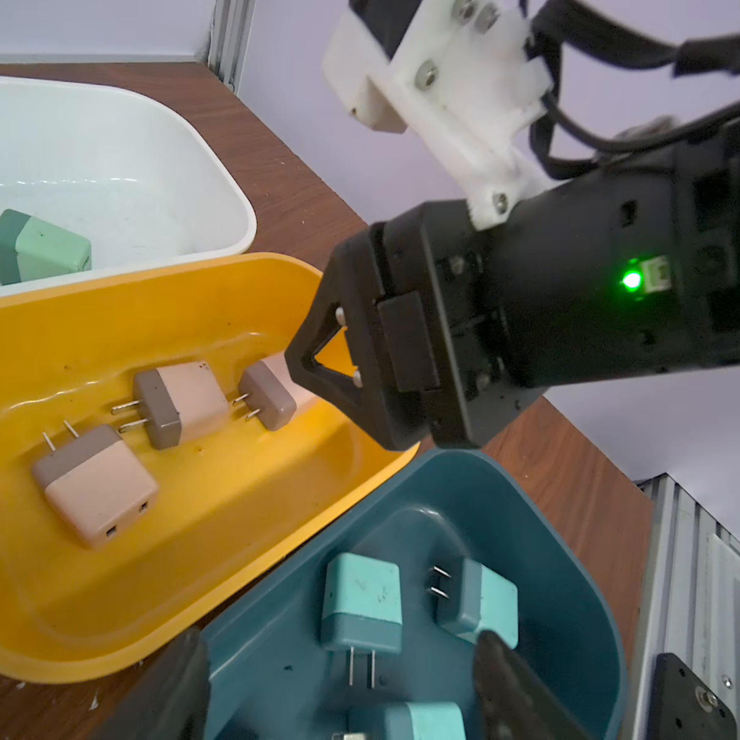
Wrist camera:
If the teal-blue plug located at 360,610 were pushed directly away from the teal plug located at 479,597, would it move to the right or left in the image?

left

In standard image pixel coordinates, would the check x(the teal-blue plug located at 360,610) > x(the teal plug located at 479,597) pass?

no

